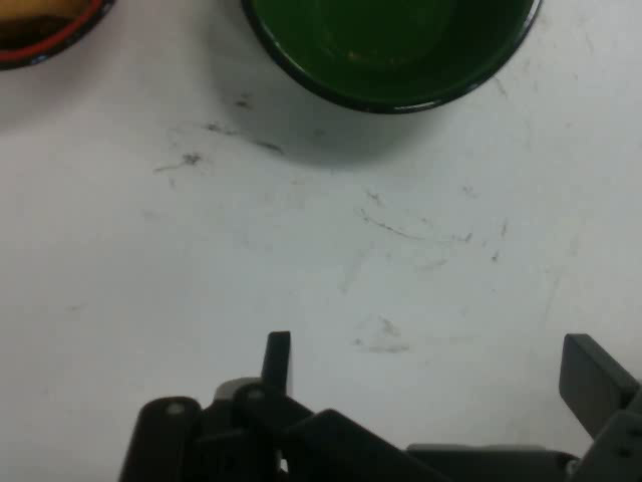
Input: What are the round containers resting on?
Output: A white surface
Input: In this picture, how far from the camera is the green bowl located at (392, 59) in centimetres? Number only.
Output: 35.3
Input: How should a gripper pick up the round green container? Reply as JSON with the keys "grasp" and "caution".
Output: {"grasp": "pinch the rim with one finger inside and one outside", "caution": "keep it level and grip gently so it does not tip or slip"}
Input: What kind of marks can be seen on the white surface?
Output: It has scattered dark scuffs and thin scratch-like marks.
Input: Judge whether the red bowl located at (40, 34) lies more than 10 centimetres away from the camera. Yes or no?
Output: yes
